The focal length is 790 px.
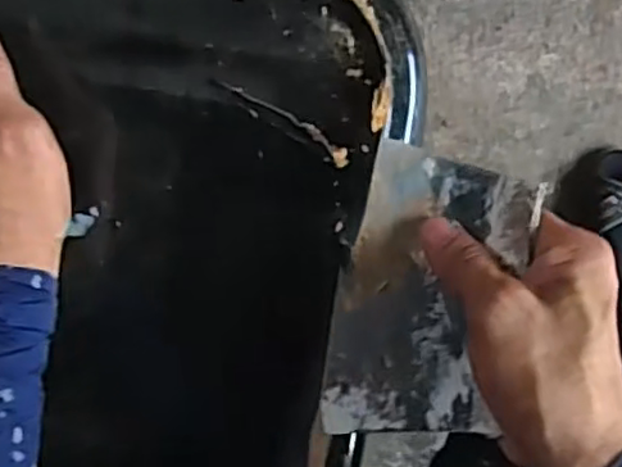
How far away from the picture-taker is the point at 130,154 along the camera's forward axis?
1.308ft

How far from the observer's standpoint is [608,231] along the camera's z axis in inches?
41.11

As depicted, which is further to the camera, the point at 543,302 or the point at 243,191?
the point at 243,191

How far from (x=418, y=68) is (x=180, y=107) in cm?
11.8

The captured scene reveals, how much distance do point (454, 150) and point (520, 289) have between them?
2.606ft

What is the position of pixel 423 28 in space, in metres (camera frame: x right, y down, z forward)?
(0.158, -0.286, 1.083)

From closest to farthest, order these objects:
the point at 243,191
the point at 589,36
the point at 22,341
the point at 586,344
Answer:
the point at 586,344, the point at 22,341, the point at 243,191, the point at 589,36

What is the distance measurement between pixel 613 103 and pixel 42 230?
910 millimetres

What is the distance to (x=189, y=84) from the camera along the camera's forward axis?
1.267 ft

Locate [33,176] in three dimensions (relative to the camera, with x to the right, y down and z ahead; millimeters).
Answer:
(-121, -25, 358)

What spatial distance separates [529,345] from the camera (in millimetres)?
319

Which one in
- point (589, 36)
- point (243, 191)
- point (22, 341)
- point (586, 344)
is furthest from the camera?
point (589, 36)

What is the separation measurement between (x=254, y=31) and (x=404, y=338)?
165mm

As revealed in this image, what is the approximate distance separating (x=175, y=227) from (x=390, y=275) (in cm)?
11.0

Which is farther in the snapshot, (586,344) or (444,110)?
(444,110)

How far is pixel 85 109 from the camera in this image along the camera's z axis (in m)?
0.397

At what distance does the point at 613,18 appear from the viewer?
3.460 ft

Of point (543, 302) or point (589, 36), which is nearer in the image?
point (543, 302)

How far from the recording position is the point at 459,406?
376mm

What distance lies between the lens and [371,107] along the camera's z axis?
1.223 ft

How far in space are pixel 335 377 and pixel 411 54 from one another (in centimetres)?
16.4

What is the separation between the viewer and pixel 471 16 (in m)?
1.078

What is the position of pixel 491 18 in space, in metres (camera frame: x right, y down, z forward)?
(0.252, -0.300, 1.075)
